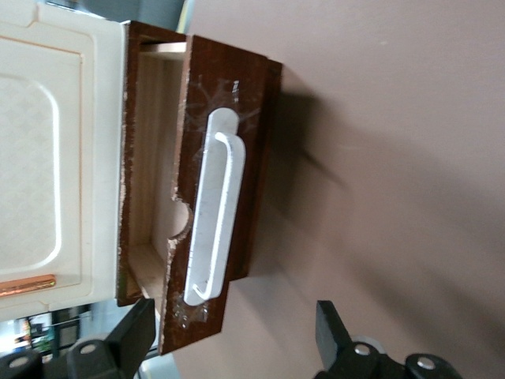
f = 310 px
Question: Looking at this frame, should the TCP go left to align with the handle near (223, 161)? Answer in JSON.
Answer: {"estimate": true}

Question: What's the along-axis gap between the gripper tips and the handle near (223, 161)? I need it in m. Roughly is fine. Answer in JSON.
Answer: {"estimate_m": 0.14}

